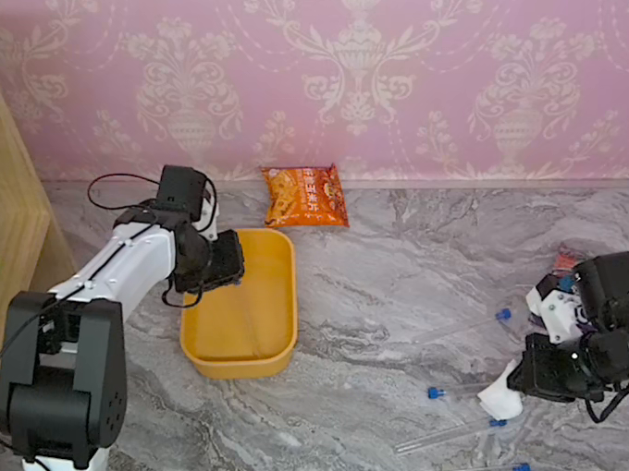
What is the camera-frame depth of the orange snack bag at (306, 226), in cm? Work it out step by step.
Actual span ≈ 14.0 cm
Edge pixels: (265, 225), (348, 226)
Span in pixels = sqrt((348 - 265)^2 + (226 - 225)^2) = 83 px
Focal length ≈ 690 px
Depth = focal length * actual span / span in pixels = 690 * 14.0 / 83 = 116.4 cm
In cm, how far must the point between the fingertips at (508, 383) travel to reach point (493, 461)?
12.2
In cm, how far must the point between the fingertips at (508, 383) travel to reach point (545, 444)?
13.3
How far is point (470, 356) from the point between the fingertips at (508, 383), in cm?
15.4
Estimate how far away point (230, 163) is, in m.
1.233
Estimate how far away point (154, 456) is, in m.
0.919
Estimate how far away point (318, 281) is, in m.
1.101
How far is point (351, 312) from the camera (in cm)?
106.6
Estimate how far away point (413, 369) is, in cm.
100.1
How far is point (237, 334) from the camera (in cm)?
101.2
